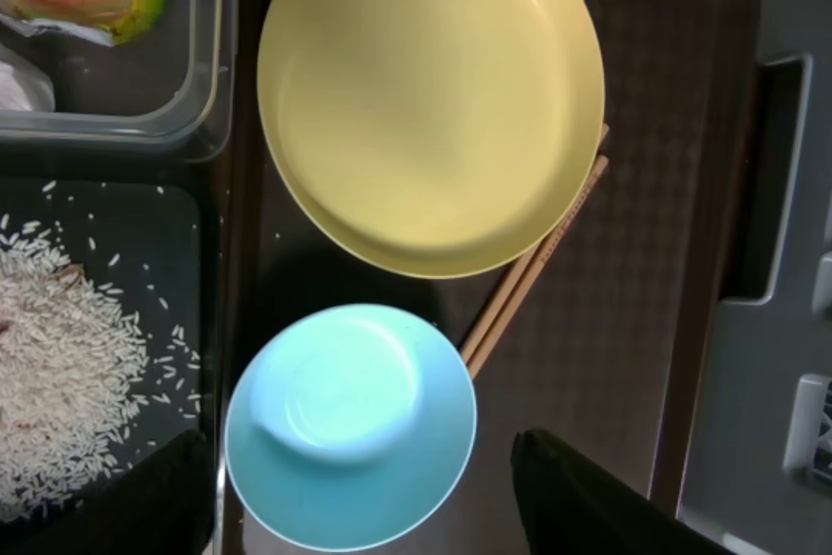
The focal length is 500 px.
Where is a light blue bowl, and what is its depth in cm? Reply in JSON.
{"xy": [350, 418], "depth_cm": 27.6}
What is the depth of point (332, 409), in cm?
27.3
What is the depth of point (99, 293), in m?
0.238
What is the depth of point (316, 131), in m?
0.252
